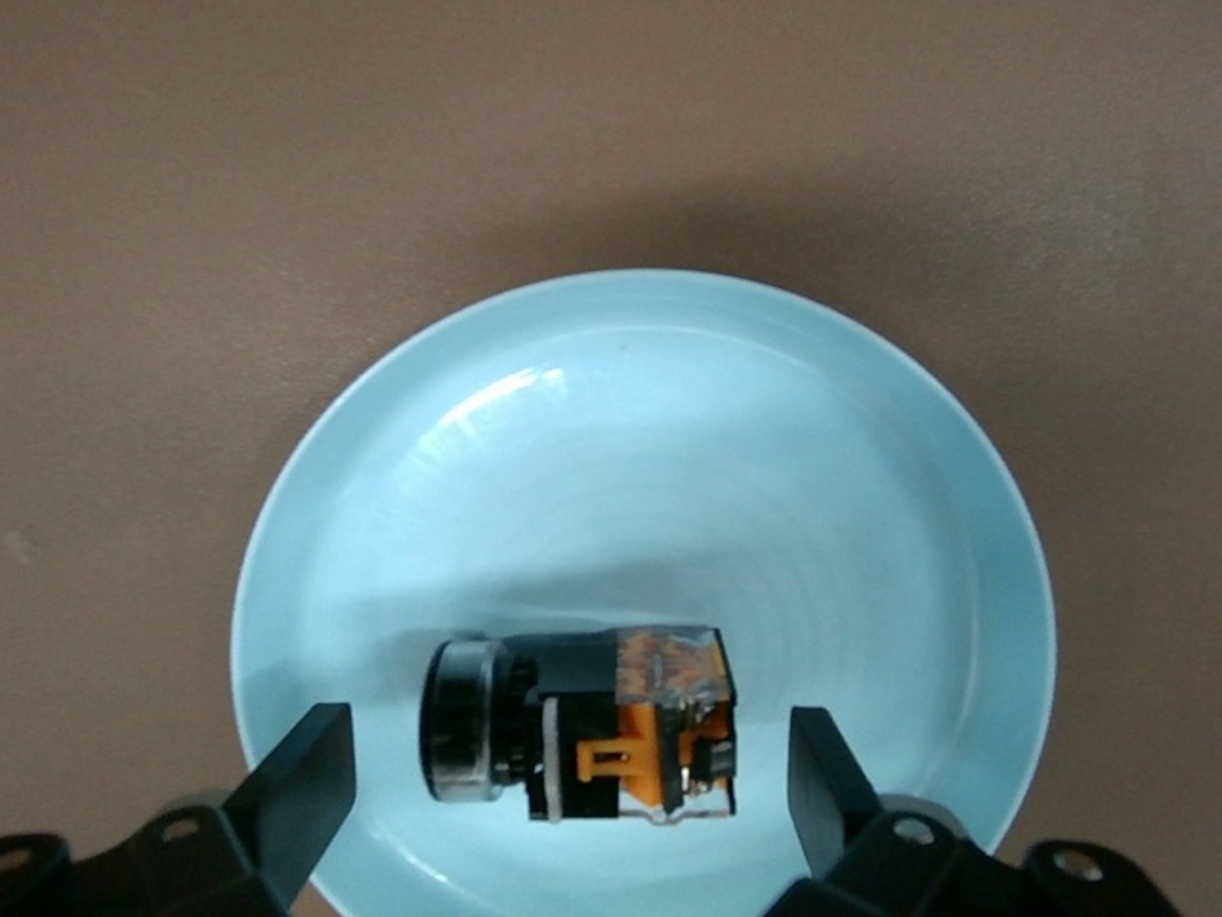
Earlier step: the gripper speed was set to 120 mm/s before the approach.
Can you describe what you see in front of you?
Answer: A round pale blue plate sits on a plain brown surface. A black and orange electrical part with a clear cover, which looks like a panel switch, lies on its side on the plate. My two dark gripper jaws are apart on either side of it.
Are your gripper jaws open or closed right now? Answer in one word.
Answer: Open
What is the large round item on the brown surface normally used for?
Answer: Serving or holding food
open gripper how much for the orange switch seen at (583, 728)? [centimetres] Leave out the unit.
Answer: 4.0
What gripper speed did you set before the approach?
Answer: I set the gripper speed to 120 mm/s.
